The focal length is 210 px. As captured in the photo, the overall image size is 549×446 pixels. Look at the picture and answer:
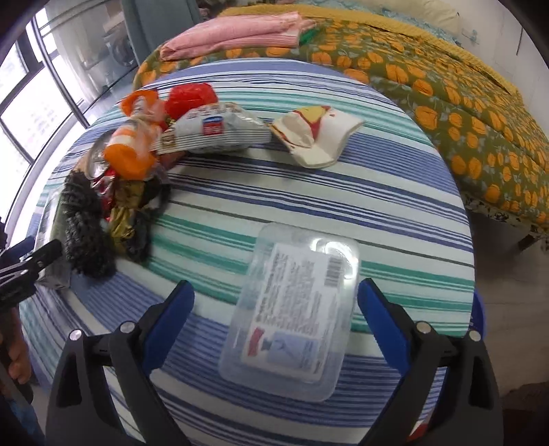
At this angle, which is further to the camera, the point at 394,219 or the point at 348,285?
the point at 394,219

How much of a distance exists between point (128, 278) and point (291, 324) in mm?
134

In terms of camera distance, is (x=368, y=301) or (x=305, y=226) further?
(x=305, y=226)

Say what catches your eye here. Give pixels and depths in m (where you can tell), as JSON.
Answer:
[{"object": "striped bench", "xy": [309, 192], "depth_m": 0.164}, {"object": "clear plastic tray", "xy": [292, 309]}]

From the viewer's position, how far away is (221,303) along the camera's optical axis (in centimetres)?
13.0

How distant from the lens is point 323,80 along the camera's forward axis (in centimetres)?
25.7

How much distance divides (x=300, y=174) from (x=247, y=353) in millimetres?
142

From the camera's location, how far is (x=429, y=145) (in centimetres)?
18.7

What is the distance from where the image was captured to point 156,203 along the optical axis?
0.155 m

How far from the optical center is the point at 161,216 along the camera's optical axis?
164 mm

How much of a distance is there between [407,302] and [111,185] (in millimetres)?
249

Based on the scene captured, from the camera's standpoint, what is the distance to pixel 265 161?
0.182 meters

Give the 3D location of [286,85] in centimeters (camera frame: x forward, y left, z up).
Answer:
(24.9, -1.8, 20.0)

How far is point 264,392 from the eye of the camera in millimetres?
102

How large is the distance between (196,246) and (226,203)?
0.042 metres

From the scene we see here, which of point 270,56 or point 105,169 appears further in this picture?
point 270,56

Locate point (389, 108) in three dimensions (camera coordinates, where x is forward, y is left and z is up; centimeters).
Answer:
(22.0, -15.5, 16.0)

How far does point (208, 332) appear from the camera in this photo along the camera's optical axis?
0.400ft
